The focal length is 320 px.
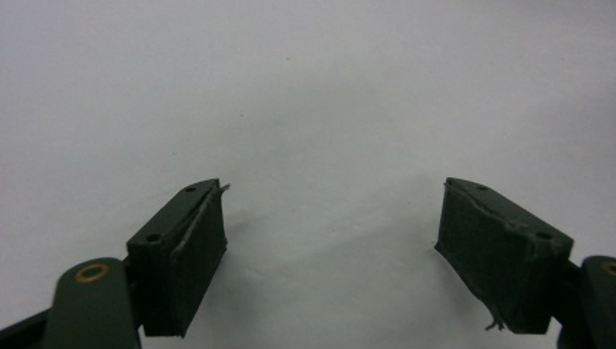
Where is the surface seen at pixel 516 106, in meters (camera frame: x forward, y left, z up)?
(0.139, -0.093, 0.030)

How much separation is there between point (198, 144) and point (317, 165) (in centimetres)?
4.7

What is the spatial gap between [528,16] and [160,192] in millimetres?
201

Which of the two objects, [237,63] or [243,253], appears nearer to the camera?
[243,253]

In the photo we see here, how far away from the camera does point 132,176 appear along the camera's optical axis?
0.11 metres

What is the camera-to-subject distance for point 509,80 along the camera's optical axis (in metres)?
0.15

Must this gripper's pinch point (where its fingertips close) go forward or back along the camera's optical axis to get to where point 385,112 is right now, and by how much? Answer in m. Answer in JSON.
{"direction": "forward", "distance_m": 0.021}

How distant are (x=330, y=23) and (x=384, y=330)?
0.14m

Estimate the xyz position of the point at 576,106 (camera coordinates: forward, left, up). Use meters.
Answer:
(0.140, -0.121, 0.030)

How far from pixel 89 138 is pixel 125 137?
0.044 feet

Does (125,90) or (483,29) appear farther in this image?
(483,29)

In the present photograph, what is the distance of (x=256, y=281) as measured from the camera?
10.0cm

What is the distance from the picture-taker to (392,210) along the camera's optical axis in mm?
114

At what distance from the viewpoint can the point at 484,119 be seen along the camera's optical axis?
0.441 ft

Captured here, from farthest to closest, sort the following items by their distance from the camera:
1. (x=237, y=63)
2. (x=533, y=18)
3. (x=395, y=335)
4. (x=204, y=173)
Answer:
(x=533, y=18), (x=237, y=63), (x=204, y=173), (x=395, y=335)

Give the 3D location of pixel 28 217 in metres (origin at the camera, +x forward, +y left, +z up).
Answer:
(0.105, 0.094, -0.015)

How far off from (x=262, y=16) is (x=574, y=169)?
0.505ft

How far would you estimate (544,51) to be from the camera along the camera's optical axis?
0.16 m

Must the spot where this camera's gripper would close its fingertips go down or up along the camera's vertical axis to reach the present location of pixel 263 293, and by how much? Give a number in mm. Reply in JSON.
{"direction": "down", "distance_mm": 31}

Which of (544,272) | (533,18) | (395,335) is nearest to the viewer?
(544,272)

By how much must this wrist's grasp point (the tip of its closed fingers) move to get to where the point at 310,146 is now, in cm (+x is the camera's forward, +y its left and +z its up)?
(1.1, 0.9, 1.8)

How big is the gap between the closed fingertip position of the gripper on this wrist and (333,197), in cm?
0.3

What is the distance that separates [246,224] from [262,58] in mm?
78

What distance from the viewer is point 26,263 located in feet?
0.32

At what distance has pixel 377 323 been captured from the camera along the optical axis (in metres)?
0.10

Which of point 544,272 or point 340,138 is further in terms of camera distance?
point 340,138

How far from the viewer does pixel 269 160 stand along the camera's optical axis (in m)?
0.12
